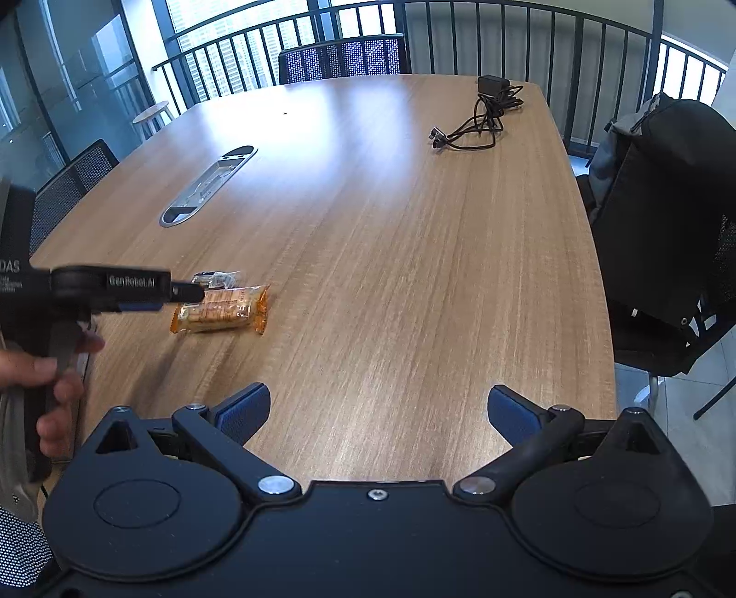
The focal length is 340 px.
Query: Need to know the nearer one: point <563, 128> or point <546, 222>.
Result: Point <546, 222> is nearer.
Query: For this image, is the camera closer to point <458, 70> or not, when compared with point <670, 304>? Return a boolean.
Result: false
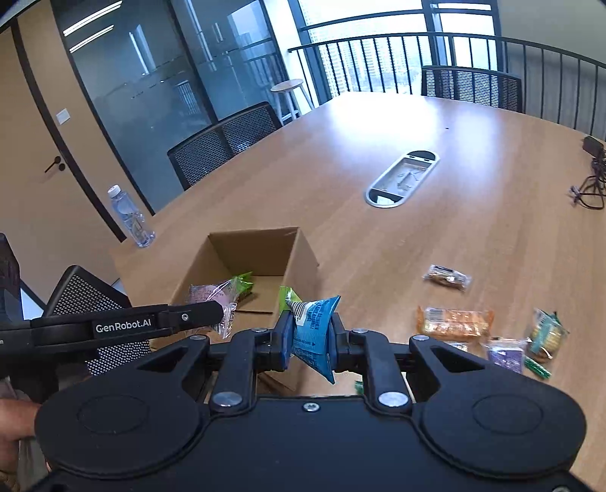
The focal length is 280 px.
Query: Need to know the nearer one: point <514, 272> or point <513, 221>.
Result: Point <514, 272> is nearer.
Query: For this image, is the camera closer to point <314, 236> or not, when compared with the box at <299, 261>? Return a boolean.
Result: false
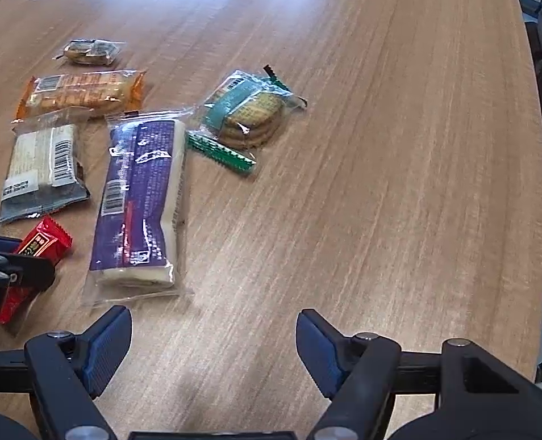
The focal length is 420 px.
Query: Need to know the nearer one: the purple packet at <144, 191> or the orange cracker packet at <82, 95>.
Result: The purple packet is nearer.
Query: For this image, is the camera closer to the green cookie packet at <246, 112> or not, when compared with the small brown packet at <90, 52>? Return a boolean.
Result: true
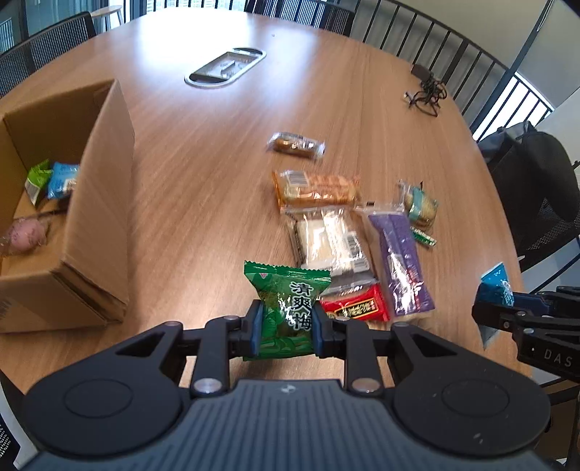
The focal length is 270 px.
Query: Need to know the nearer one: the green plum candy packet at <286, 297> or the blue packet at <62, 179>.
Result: The green plum candy packet is nearer.
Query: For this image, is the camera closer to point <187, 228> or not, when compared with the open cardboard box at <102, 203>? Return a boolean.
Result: false
